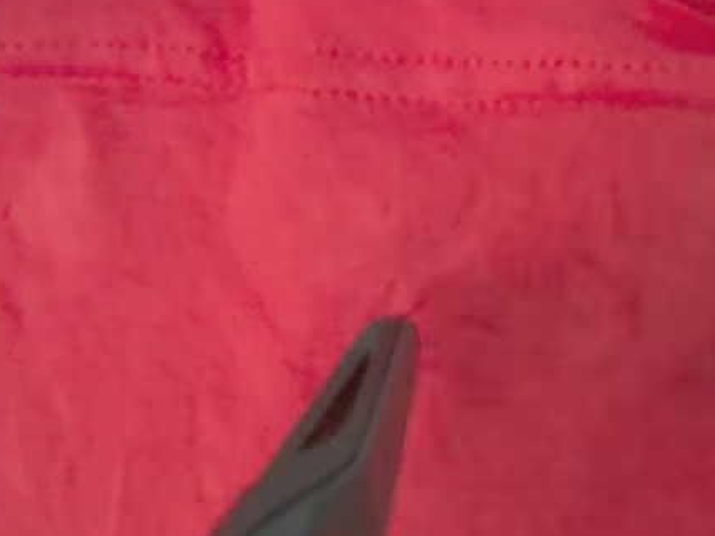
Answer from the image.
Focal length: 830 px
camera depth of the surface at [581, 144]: 124 mm.
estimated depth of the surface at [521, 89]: 127 mm.
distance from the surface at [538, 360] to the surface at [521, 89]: 43 mm.
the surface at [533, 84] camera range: 127 mm.
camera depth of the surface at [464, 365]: 130 mm.
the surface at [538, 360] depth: 126 mm.
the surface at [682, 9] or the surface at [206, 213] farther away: The surface at [206, 213].
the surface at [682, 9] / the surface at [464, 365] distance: 66 mm.
